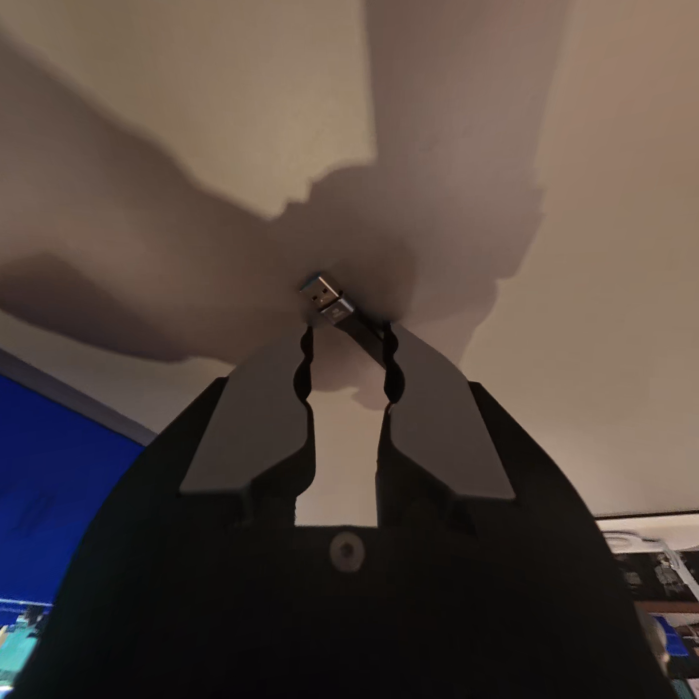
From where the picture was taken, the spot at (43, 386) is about 0.19 m away.
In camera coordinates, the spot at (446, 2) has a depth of 0.07 m.
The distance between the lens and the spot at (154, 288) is 0.13 m.
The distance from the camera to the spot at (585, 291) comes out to 0.13 m.
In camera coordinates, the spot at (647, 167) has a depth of 0.09 m.
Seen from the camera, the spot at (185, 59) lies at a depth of 0.08 m.
